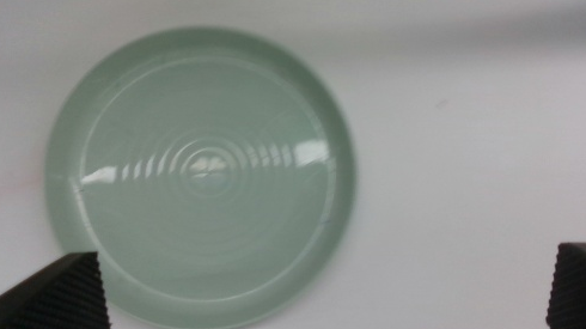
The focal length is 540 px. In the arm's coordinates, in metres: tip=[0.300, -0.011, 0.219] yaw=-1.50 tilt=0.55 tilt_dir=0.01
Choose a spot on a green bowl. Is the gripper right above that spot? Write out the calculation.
Green bowl: at (201, 160)
Where the gripper would land: (311, 261)
Error right in the picture ≈ -0.068 m
Error up in the picture ≈ 0.060 m
Picture right, in the arm's axes = (cos(yaw), sin(yaw)) = (cos(-1.50), sin(-1.50)) = (0.071, -0.997)
Picture up, in the arm's axes = (-sin(yaw), cos(yaw)) = (0.997, 0.071)
Move = error right · picture right + error up · picture up = -0.068 · (0.071, -0.997) + 0.060 · (0.997, 0.071) = (0.055, 0.072) m
New position = tip + move = (0.300, -0.011) + (0.055, 0.072) = (0.355, 0.061) m
Length of the move = √(0.055² + 0.072²) = 0.091 m
Lined up (within 0.02 m)? 0.091 ≥ 0.02, so no
